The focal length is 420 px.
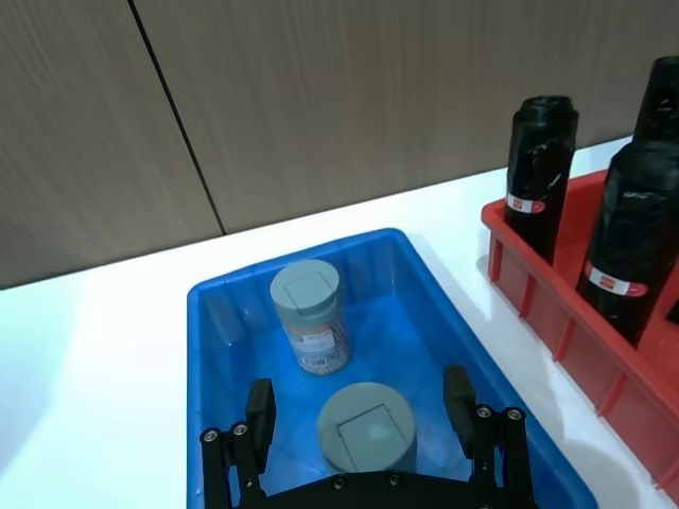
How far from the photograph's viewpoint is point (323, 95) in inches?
17.14

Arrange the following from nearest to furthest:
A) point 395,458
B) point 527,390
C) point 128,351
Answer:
point 395,458 → point 527,390 → point 128,351

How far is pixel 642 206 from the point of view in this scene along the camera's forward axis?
205 mm

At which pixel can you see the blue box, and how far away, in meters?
(203, 308), 0.321 meters

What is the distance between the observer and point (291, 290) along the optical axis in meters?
0.288

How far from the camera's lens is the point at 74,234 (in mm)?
461

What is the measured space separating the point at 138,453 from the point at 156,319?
138 millimetres

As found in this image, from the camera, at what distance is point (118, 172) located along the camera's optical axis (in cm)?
43.2

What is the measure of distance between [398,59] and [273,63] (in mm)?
129

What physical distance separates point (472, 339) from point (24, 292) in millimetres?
497

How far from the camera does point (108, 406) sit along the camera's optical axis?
342 millimetres

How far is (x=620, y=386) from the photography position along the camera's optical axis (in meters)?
0.249

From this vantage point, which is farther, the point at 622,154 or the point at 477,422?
the point at 622,154

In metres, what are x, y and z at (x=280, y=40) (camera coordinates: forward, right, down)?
(0.396, -0.058, -0.198)

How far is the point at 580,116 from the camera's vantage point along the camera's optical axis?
1.711 feet

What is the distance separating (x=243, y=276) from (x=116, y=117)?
217 mm

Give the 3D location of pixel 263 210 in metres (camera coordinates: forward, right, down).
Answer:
(0.500, -0.093, -0.045)

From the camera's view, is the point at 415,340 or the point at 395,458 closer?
the point at 395,458
